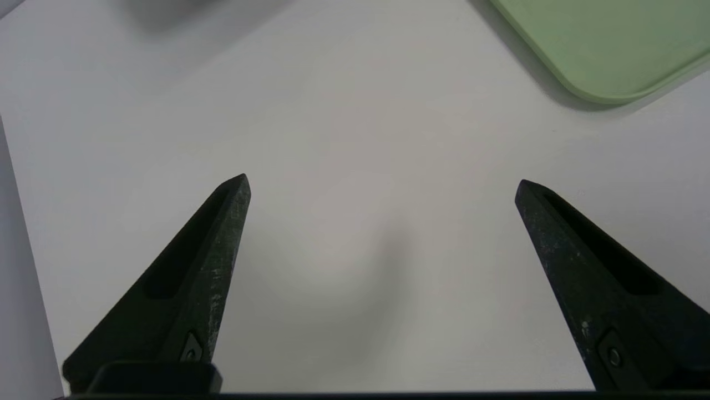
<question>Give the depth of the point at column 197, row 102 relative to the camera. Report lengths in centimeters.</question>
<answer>About 30.4 cm</answer>
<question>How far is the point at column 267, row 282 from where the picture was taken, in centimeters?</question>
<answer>About 25.2 cm</answer>
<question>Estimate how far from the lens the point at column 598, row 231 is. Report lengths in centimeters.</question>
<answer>About 9.1 cm</answer>
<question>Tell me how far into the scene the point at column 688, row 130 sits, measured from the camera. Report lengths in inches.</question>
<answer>About 8.1 in</answer>
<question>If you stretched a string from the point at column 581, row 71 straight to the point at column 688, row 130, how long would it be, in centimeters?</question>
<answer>About 6.8 cm</answer>
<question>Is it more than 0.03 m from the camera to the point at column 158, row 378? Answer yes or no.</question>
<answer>Yes</answer>
